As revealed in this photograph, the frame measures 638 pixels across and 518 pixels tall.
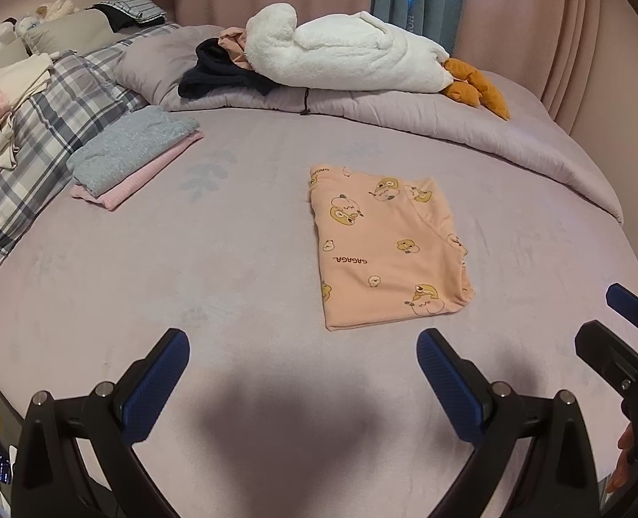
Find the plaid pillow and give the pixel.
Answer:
(40, 141)

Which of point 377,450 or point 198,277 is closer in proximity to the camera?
point 377,450

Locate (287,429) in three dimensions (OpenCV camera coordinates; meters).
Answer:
(-0.025, 0.145, 0.202)

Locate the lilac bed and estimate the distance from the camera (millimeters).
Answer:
(238, 239), 330 millimeters

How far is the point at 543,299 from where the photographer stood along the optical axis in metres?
0.300

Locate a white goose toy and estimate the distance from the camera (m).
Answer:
(350,50), 0.432 m

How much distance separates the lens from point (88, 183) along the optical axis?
1.081 feet

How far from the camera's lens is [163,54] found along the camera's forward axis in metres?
0.530

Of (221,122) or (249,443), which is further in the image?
(221,122)

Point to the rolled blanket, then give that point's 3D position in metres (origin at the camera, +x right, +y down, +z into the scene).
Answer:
(438, 118), at (0.270, -0.311, 0.520)

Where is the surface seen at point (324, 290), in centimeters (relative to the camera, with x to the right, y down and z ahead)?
(0.6, 3.2, 28.1)

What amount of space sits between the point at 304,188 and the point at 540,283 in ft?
1.289

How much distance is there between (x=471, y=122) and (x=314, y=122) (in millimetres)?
363

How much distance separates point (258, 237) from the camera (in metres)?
0.334

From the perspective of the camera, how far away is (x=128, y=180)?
372mm

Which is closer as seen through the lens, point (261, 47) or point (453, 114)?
point (261, 47)

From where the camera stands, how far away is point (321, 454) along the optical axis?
0.189 meters

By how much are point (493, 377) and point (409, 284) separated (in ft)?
0.476

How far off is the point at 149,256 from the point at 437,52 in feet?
2.525

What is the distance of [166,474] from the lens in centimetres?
15.7

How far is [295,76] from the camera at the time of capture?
0.473m
